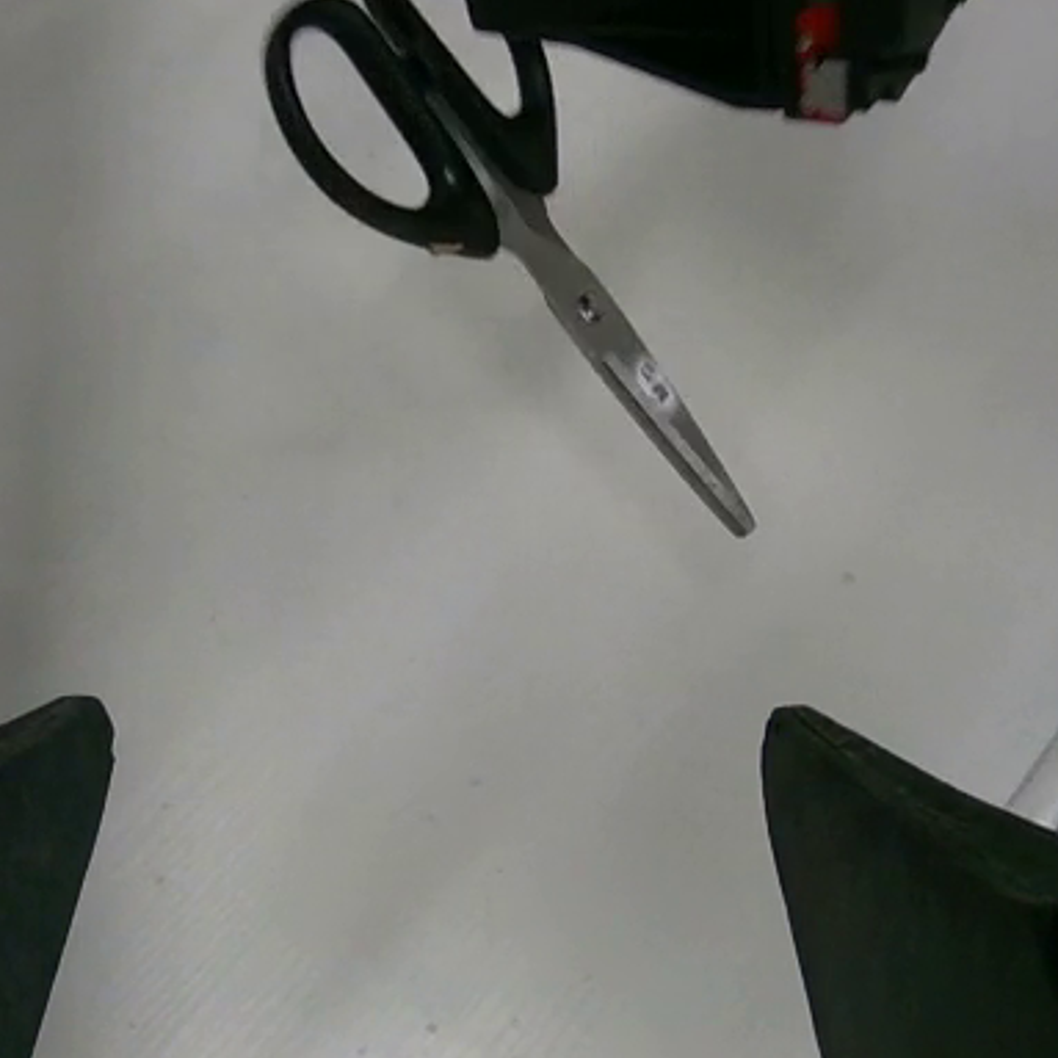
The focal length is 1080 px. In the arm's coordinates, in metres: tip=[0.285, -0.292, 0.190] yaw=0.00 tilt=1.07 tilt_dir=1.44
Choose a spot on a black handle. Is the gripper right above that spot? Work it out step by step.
Black handle: at (459, 222)
Spot straight below the gripper: (311, 753)
Gap right in the image ≈ 0.020 m
Gap up in the image ≈ 0.116 m
Image right, in the arm's axes = (cos(yaw), sin(yaw)) = (cos(0.00), sin(0.00)) = (1.000, 0.000)
Image up, in the arm's axes = (-sin(yaw), cos(yaw)) = (0.000, 1.000)
Move = gap right × image right + gap up × image up = 0.020 × (1.000, 0.000) + 0.116 × (0.000, 1.000) = (0.020, 0.116) m
Target = tip + move = (0.285, -0.292) + (0.020, 0.116) = (0.305, -0.176) m
Length of the move = √(0.020² + 0.116²) = 0.118 m
Lined up (within 0.02 m)? 0.118 ≥ 0.02, so no
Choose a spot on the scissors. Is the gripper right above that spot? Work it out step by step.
Scissors: at (490, 161)
Spot straight below the gripper: (311, 753)
Gap right in the image ≈ 0.025 m
Gap up in the image ≈ 0.126 m
Image right, in the arm's axes = (cos(yaw), sin(yaw)) = (cos(0.00), sin(0.00)) = (1.000, 0.000)
Image up, in the arm's axes = (-sin(yaw), cos(yaw)) = (0.000, 1.000)
Move = gap right × image right + gap up × image up = 0.025 × (1.000, 0.000) + 0.126 × (0.000, 1.000) = (0.025, 0.126) m
Target = tip + move = (0.285, -0.292) + (0.025, 0.126) = (0.310, -0.166) m
Length of the move = √(0.025² + 0.126²) = 0.128 m
Lined up (within 0.02 m)? 0.128 ≥ 0.02, so no
